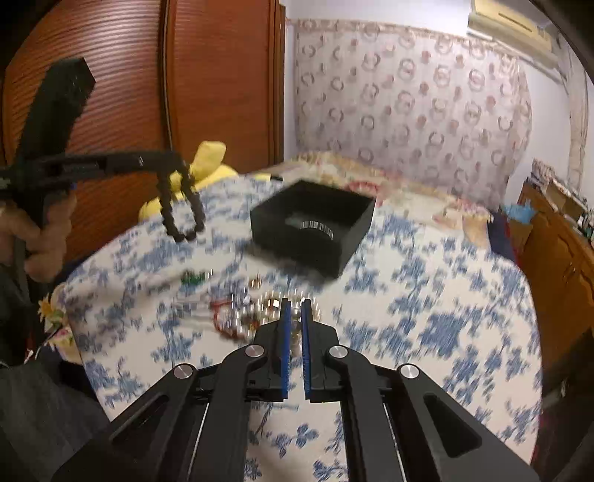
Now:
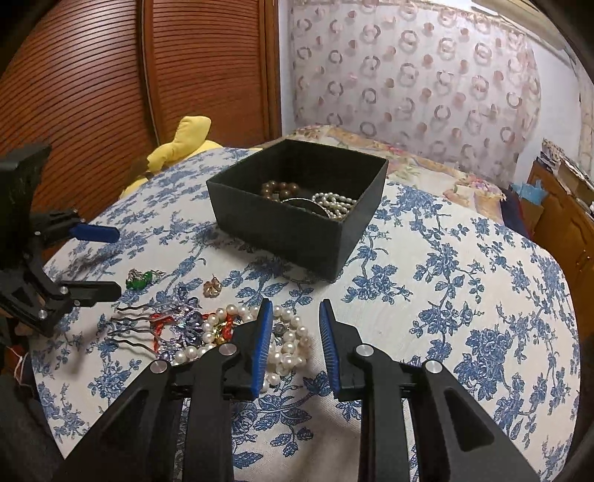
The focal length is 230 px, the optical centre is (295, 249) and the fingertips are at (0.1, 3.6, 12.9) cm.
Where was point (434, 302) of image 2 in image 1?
[404, 295]
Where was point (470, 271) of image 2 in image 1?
[434, 276]
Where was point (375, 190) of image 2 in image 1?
[365, 220]
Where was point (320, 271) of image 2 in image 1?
[328, 272]
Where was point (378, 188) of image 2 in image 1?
[367, 219]
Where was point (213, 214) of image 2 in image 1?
[250, 232]
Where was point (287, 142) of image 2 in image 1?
[302, 184]
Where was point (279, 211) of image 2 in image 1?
[297, 234]
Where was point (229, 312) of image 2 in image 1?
[270, 298]
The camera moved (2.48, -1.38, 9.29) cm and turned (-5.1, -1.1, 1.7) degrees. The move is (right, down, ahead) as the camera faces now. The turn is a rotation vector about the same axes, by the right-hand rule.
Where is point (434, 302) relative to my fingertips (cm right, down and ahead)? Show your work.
Match in image 1: (404, 295)
Lens distortion: too large to triangulate
Depth by eye ≈ 15.3 cm
Right of the camera ≈ 11.0 cm
Down from the camera ≈ 4.2 cm
From the fingertips = (right, down, depth) - fingertips = (11.0, 4.2, 15.3) - (0.1, 3.6, 12.9) = (10.9, 0.6, 2.4) cm
Between the fingers? no
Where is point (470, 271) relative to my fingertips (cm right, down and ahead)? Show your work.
Match in image 1: (434, 276)
Lens distortion: too large to triangulate
Depth by eye ≈ 17.2 cm
Right of the camera ≈ 16.8 cm
Down from the camera ≈ 2.0 cm
From the fingertips = (right, down, depth) - fingertips = (16.8, 2.0, 17.2) - (0.1, 3.6, 12.9) = (16.7, -1.6, 4.3) cm
Between the fingers? no
